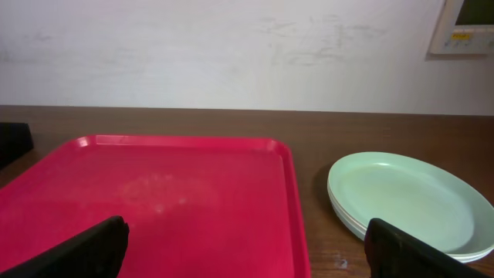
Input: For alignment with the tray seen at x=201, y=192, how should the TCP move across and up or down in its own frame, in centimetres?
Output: 6.3 centimetres to the left, 14.8 centimetres down
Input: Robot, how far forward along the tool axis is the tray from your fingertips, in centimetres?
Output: roughly 22.1 centimetres
